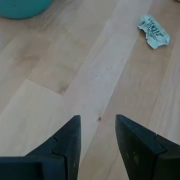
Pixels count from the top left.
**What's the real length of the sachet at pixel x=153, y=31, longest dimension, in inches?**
I make the sachet at pixel x=153, y=31 about 2.0 in.

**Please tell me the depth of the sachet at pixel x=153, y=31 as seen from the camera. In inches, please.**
8.5 in.

